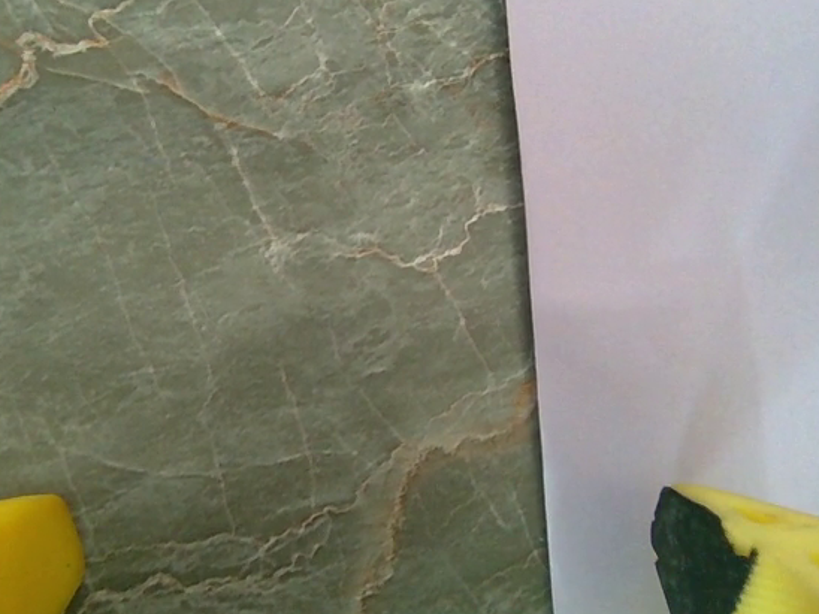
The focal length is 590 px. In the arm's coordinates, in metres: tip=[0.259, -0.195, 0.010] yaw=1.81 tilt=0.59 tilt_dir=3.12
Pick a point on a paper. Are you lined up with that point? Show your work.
Paper: pixel (677, 78)
Where the gripper would land: (356, 511)
Gap right in the image ≈ 0.063 m
Gap up in the image ≈ 0.078 m
Image right, in the arm's axes = (cos(yaw), sin(yaw)) = (cos(1.81), sin(1.81)) = (-0.237, 0.972)
Image up, in the arm's axes = (-sin(yaw), cos(yaw)) = (-0.972, -0.237)
Move = gap right × image right + gap up × image up = 0.063 × (-0.237, 0.972) + 0.078 × (-0.972, -0.237) = (-0.091, 0.043) m
New position = tip + move = (0.259, -0.195) + (-0.091, 0.043) = (0.168, -0.152) m
Length of the move = √((-0.091)² + 0.043²) = 0.101 m
Lined up (within 0.02 m)? 0.101 ≥ 0.02, so no
